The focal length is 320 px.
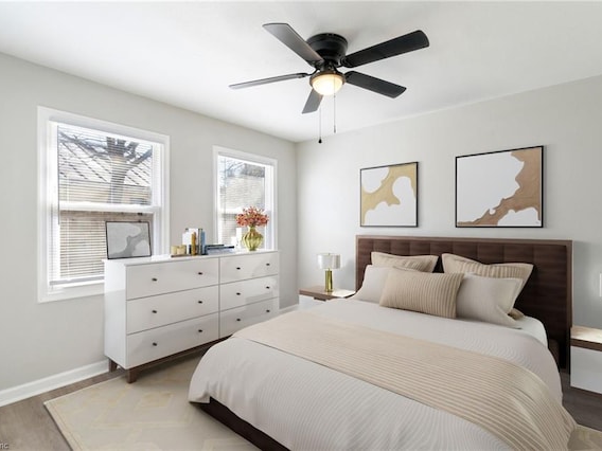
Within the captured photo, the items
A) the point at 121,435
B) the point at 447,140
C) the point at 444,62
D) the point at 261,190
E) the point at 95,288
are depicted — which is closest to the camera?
the point at 121,435

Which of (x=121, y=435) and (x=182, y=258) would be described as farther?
(x=182, y=258)

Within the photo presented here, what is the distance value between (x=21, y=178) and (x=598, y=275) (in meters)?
4.76

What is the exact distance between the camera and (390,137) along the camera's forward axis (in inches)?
155

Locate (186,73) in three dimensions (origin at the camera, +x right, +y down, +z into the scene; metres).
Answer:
(-0.96, -1.28, 2.74)

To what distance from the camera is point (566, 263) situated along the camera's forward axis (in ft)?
8.95

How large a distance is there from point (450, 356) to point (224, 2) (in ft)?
7.92

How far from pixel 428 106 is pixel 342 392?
3054mm

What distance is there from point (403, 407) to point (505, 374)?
0.63 m

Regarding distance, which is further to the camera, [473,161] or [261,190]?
[261,190]

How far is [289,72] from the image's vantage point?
2.71 metres

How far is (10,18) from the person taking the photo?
208 centimetres

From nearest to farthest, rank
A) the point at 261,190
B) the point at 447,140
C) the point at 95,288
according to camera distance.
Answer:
1. the point at 95,288
2. the point at 447,140
3. the point at 261,190

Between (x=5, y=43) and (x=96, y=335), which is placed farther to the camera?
(x=96, y=335)

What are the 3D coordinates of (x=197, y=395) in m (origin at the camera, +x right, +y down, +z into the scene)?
(-0.69, 1.15, 2.21)

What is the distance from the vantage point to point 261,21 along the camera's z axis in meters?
2.03

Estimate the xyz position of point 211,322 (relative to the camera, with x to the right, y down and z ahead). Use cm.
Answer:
(-89, 97, 327)

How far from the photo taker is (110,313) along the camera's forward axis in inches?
113

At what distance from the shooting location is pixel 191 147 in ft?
12.1

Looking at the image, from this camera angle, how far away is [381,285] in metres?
3.18

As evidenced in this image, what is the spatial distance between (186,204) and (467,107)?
10.6 ft

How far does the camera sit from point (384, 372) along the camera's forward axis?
1666 mm

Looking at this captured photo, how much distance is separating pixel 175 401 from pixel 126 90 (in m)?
2.78
